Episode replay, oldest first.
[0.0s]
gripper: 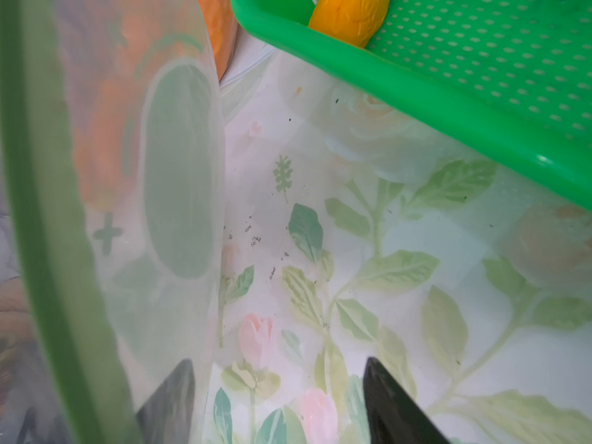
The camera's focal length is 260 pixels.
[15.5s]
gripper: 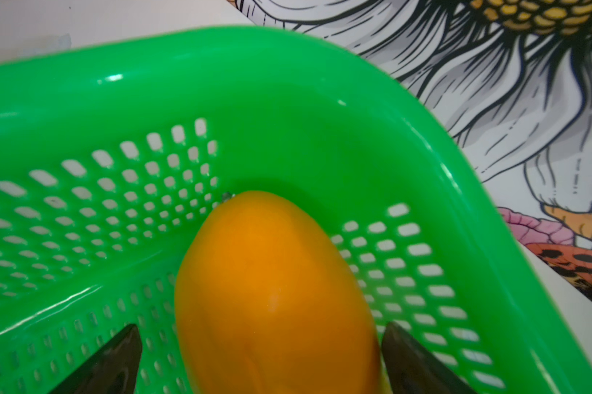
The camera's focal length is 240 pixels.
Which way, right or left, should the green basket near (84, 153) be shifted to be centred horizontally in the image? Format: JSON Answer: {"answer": "right"}
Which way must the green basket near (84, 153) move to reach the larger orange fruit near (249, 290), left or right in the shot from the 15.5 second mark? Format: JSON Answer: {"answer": "right"}
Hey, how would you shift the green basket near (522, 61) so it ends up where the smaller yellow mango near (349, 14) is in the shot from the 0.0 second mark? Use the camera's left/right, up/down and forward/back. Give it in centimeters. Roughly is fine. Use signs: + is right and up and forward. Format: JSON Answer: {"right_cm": -10, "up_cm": 5, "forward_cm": 3}
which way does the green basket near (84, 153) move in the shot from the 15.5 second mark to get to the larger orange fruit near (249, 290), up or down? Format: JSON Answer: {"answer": "down"}
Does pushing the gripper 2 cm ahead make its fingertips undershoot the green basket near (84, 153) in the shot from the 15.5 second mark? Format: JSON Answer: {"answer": false}
